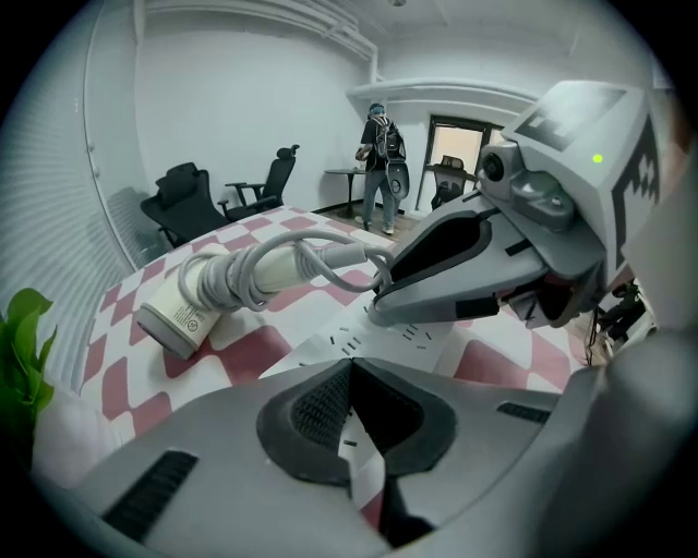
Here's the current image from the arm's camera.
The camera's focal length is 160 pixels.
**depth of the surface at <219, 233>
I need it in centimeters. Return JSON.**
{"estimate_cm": 34.9}

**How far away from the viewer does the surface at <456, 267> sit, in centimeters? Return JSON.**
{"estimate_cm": 7.9}

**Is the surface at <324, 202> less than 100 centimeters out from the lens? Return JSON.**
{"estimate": false}

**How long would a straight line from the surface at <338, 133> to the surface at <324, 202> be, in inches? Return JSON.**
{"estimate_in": 47.8}

